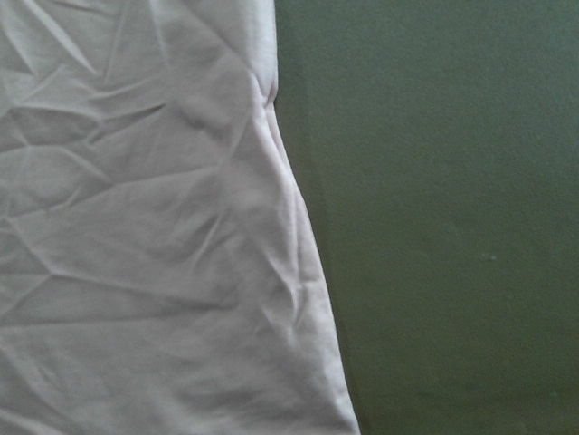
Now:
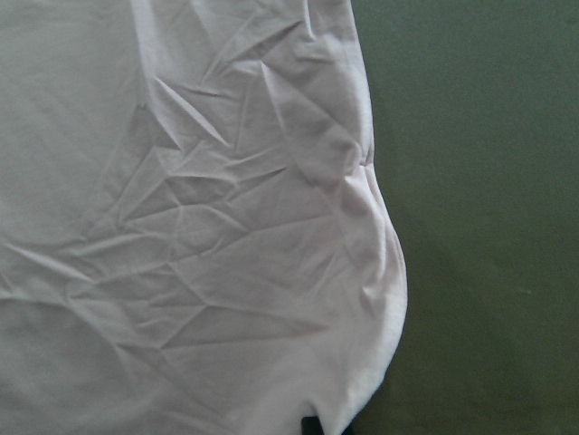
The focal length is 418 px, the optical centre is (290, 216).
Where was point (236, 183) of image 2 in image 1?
[101, 121]
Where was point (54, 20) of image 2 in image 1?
out of view
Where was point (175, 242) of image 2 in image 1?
[17, 192]
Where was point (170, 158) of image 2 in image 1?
[19, 84]
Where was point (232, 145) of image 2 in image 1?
[100, 73]
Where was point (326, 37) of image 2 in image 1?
out of view
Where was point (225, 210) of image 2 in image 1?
[85, 155]
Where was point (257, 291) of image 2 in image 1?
[118, 258]
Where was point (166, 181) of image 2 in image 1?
[11, 113]
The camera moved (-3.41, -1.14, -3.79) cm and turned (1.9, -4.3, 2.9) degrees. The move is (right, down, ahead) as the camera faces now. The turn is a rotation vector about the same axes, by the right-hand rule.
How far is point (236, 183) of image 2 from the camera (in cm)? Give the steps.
In image 1: (101, 121)
Lens distortion: small
With the camera's turn undone = (101, 121) rotated by (-1.9, 4.3, -2.9) degrees = (135, 147)
Shift in x = 135 - 236 = -101 px
Pixels from centre = 135 - 290 = -155 px
Depth = (focal length * move right - pixels from centre * move ahead) / shift = (418 * (-3.41) - (-155) * (-3.79)) / (-101) = (-1425.38 - 587.45) / (-101) = -2012.83 / (-101) = 19.9 cm
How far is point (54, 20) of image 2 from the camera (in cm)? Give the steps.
In image 1: out of view, so can't triangulate
Estimated depth ≈ 21.8 cm
